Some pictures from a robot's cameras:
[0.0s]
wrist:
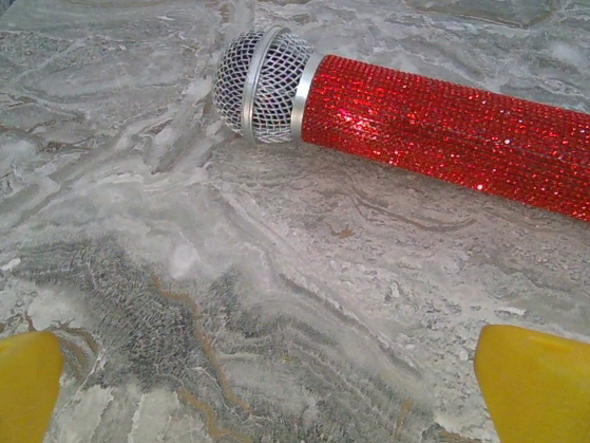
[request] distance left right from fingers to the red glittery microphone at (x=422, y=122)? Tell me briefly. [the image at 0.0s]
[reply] Looks like 0.060 metres to the right.
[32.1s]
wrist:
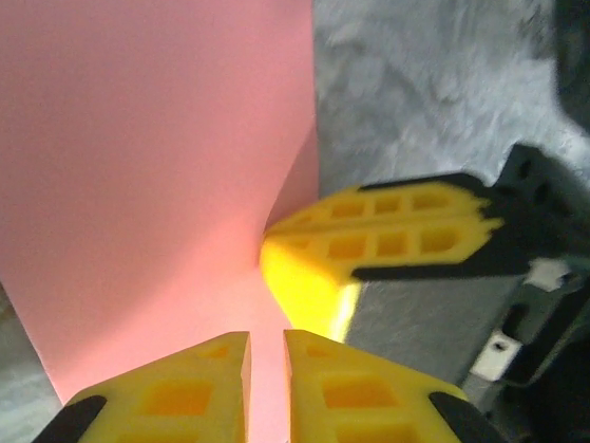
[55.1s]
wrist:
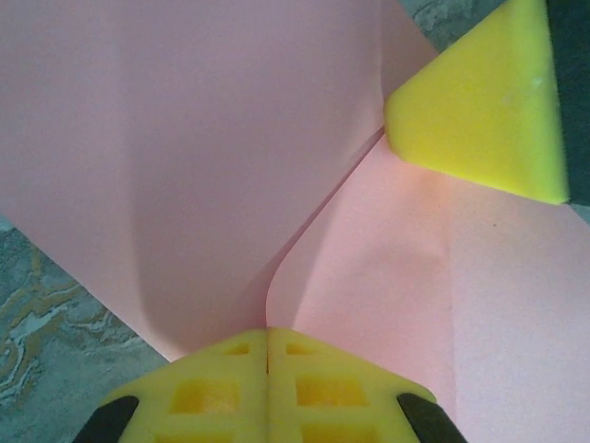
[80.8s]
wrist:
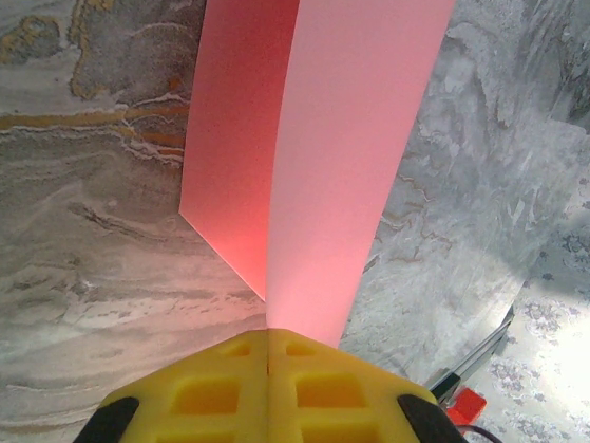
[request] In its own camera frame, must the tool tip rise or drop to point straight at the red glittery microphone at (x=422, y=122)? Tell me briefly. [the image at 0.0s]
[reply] Move the hand up.
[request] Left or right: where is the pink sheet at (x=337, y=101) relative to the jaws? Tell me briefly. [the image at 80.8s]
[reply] My answer: right.
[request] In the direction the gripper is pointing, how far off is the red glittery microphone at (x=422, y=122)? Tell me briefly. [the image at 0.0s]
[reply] About 0.085 metres.
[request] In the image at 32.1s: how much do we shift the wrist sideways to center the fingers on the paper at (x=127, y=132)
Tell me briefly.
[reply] Close to 0.030 metres to the left.
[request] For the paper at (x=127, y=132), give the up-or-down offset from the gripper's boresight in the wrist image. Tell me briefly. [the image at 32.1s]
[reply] That's 0.045 metres up, gripper frame.
